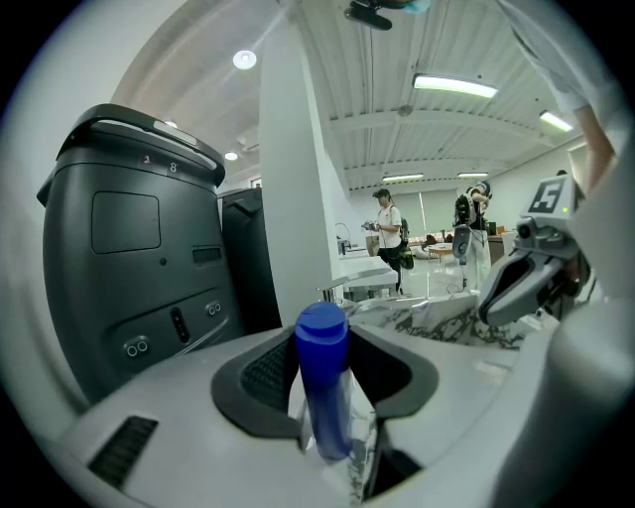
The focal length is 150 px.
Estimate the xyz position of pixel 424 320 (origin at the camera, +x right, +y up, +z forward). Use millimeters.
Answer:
(276, -178, 334)

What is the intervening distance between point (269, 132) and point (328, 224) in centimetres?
47.8

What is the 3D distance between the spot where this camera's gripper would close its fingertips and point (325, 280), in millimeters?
404

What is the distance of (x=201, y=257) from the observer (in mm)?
366

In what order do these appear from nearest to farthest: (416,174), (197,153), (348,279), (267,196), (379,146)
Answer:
(348,279) → (197,153) → (267,196) → (379,146) → (416,174)

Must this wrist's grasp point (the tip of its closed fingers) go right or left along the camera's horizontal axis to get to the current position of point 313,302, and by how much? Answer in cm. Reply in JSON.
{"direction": "left", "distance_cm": 3.5}

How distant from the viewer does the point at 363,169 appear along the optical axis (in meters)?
3.69

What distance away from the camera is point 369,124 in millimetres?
1843

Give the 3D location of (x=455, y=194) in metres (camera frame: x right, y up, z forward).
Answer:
(4.215, 1.855, 3.539)

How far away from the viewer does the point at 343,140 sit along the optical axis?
252.5 cm

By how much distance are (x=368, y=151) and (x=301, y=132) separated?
3283mm

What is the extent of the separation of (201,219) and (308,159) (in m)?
0.40

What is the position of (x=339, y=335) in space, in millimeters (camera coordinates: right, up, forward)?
(11, -48, 81)

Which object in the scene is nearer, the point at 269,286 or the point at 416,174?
the point at 269,286

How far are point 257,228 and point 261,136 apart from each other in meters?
0.43

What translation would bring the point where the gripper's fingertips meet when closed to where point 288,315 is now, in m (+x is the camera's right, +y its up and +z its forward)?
(-0.139, -0.195, 0.469)

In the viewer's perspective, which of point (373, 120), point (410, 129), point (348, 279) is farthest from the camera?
point (410, 129)

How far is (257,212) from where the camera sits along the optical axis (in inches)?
27.99

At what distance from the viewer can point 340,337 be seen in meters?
0.08

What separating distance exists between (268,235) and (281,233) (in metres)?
0.06

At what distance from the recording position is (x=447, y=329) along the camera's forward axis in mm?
318

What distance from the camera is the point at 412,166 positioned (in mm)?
3277

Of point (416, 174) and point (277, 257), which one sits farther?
point (416, 174)

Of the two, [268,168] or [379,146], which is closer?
[268,168]

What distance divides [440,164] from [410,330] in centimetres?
477.3

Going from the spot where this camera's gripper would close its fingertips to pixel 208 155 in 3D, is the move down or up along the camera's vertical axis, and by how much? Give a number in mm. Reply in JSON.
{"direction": "up", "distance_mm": 340}

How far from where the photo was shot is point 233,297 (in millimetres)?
486
